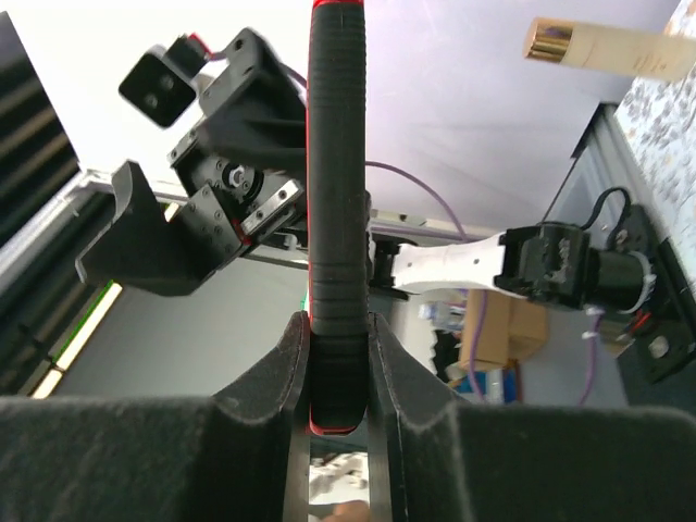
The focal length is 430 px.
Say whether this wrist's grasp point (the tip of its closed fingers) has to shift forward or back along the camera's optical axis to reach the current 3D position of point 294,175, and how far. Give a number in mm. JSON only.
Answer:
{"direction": "forward", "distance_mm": 70}

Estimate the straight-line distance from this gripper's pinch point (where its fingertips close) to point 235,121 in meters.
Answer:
0.108

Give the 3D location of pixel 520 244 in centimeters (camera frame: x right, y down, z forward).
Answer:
(17.7, -2.2, 43.9)

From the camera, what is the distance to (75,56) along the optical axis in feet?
2.343

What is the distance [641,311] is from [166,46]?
740 mm

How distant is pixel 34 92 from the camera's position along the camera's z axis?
95.48 inches

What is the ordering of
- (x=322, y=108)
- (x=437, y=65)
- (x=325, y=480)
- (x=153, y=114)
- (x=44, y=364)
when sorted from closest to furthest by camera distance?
(x=322, y=108) < (x=153, y=114) < (x=437, y=65) < (x=325, y=480) < (x=44, y=364)

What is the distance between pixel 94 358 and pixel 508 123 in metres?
2.926

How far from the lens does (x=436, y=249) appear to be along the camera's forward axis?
0.547 metres

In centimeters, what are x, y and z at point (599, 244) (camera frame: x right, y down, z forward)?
(33.0, -2.8, 55.6)

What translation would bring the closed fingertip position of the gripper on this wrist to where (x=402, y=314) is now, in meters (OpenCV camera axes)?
(0.356, 0.300, 2.639)

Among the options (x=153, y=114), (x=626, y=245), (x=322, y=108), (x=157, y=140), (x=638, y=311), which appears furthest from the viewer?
(x=157, y=140)

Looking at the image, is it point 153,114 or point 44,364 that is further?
point 44,364

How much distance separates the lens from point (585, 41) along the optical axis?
1.437 feet

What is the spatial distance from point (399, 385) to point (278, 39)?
2.147ft

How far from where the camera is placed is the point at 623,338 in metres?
0.466

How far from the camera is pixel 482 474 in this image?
3.0 centimetres

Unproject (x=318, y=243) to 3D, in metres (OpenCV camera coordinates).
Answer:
(-0.008, -0.006, 0.120)

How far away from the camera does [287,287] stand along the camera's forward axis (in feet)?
10.135

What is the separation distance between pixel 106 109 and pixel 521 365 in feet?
2.924

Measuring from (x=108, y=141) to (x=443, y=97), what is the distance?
2.133ft

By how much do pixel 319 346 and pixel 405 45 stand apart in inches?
23.61

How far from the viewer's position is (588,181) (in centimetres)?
62.6

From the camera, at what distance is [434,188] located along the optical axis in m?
0.777

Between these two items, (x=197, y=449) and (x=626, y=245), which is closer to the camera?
(x=197, y=449)

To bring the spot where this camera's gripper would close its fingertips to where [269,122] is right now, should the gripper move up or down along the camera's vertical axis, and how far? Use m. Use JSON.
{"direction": "up", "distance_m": 0.091}

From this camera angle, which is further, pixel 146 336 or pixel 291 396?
pixel 146 336
